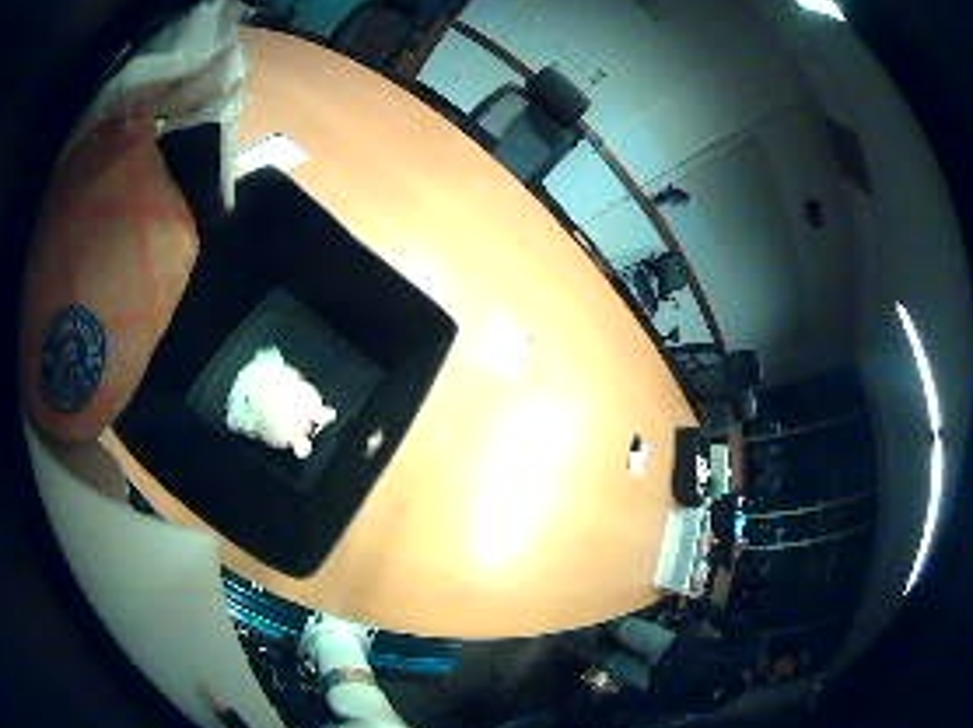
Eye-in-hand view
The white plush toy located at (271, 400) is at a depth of 28 cm.
